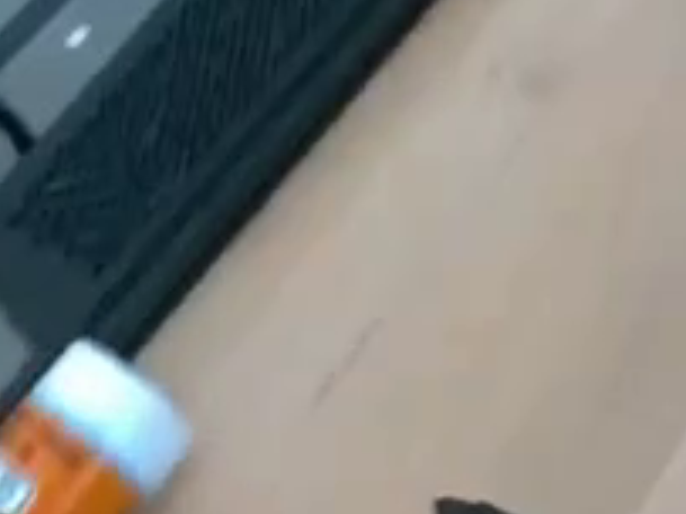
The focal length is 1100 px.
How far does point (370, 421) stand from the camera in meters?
0.362

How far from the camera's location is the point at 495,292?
1.258 feet

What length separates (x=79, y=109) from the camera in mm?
853

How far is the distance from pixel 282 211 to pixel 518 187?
85 millimetres

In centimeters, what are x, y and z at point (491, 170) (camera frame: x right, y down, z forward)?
(5.1, -3.0, 41.5)

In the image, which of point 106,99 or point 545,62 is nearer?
point 545,62

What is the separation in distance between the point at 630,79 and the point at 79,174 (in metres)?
0.483

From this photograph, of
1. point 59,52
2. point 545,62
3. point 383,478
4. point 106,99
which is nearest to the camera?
point 383,478

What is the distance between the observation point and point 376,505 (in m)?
0.343

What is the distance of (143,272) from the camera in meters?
0.401

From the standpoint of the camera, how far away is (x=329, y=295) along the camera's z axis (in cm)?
39.5

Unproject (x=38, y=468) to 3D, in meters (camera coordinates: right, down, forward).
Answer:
(-0.087, 0.061, 0.303)

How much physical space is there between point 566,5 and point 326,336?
171mm

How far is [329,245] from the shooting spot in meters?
0.408

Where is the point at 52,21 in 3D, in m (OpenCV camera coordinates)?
(-0.506, -0.410, 1.880)

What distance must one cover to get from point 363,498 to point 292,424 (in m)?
0.036

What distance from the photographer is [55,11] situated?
1.898m

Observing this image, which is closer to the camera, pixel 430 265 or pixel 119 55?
pixel 430 265

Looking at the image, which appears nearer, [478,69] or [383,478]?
[383,478]

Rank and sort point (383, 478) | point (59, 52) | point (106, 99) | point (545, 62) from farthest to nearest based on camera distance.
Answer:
point (59, 52)
point (106, 99)
point (545, 62)
point (383, 478)

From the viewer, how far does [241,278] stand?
40.6cm

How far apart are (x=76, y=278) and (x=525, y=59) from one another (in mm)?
406

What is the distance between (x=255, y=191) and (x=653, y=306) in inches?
5.75
